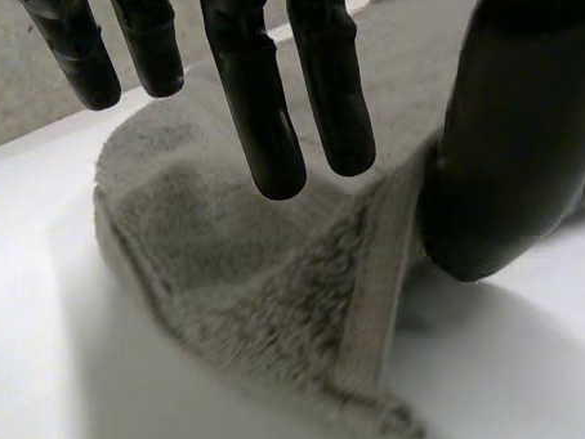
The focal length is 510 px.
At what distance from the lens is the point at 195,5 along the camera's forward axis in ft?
2.155

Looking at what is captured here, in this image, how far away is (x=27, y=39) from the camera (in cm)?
58.2

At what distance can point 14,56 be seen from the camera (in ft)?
1.905

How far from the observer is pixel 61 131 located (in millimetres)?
576

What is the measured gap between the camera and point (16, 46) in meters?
0.579

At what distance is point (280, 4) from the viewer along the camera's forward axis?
0.707 m

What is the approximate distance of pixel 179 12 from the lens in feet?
2.137

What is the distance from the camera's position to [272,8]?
70.4 centimetres
